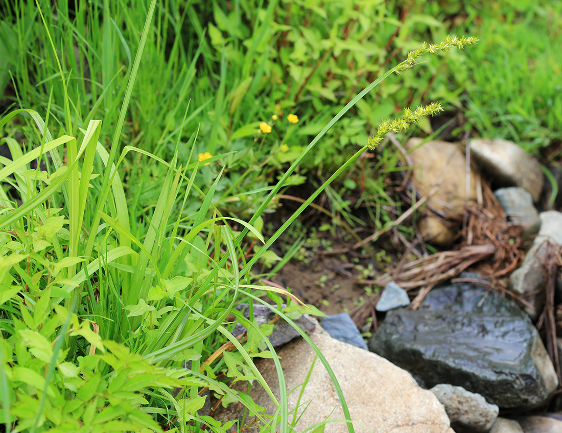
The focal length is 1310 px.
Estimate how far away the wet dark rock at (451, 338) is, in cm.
111.8
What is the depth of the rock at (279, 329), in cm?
103.9
